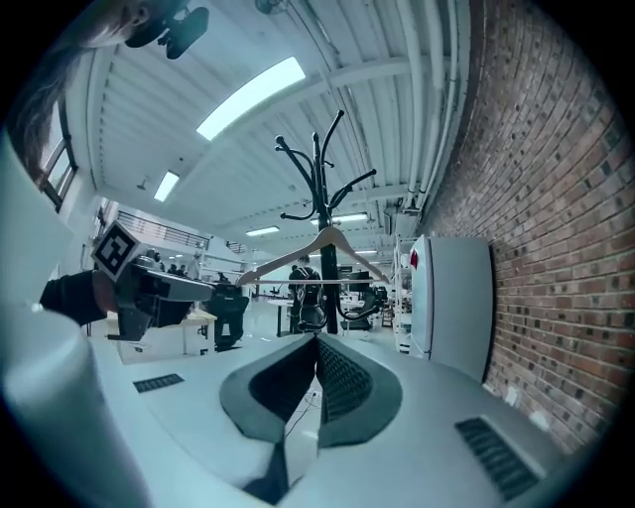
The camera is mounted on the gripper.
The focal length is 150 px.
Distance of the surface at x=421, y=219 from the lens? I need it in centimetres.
287.8

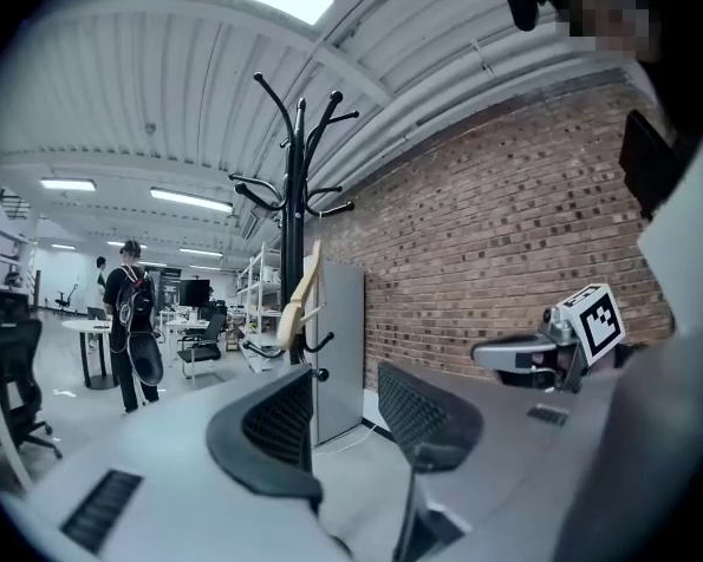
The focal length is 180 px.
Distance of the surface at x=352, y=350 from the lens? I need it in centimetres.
147.1

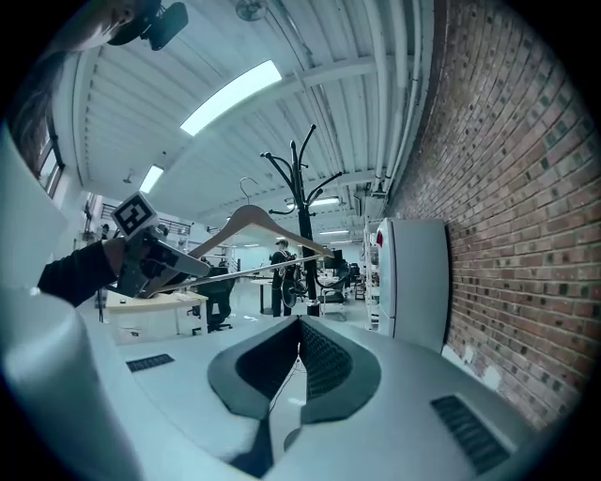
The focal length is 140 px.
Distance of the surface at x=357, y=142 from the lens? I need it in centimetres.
184.4

